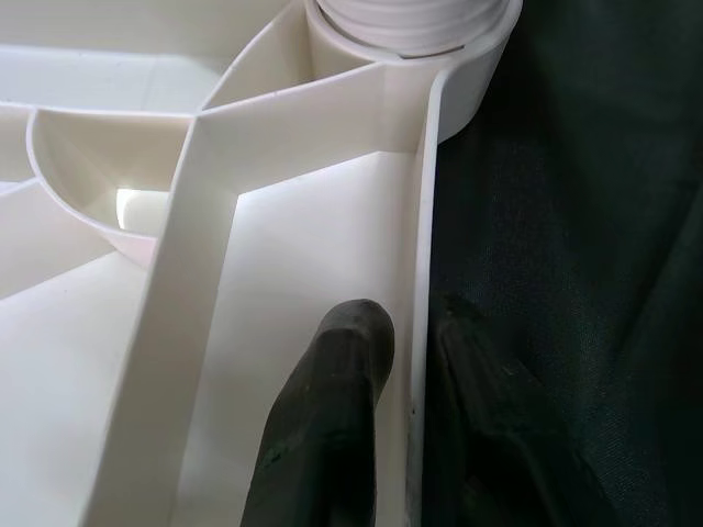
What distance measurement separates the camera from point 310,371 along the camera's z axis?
70 mm

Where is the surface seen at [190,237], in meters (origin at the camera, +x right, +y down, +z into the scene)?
(-0.047, -0.007, 0.127)

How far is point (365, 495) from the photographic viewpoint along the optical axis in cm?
6.5

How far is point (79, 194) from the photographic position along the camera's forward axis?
140 mm

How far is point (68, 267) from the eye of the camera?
0.148 metres

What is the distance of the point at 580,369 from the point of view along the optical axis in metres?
0.118

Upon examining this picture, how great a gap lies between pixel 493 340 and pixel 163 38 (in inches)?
7.05

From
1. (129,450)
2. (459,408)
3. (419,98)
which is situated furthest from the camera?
(419,98)

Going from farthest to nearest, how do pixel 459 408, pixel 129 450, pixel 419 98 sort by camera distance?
1. pixel 419 98
2. pixel 129 450
3. pixel 459 408

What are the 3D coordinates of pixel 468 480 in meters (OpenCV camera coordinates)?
(0.017, 0.032, 0.065)

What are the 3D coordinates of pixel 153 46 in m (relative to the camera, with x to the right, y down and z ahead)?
(-0.083, -0.090, 0.183)

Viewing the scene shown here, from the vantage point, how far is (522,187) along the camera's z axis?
14.1 cm

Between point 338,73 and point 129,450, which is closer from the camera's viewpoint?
point 129,450

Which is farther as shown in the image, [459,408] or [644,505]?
[644,505]

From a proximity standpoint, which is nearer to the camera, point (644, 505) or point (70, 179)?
point (644, 505)

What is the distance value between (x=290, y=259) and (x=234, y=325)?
0.027 m

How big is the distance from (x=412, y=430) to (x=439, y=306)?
22 millimetres

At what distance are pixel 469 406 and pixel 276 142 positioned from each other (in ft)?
0.338

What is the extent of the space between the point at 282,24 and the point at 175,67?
0.211 feet

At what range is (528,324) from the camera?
0.124 meters

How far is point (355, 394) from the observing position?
0.065 m

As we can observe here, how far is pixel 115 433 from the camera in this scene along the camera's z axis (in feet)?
0.306
